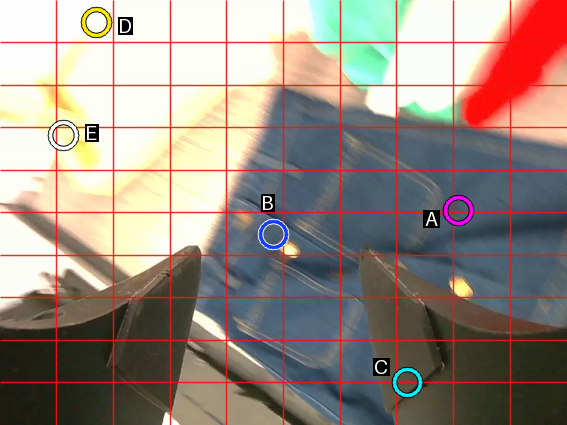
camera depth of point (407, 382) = 9.1 cm
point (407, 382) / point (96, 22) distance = 66.9 cm
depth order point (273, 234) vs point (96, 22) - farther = point (96, 22)
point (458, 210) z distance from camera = 39.5 cm
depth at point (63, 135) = 52.7 cm
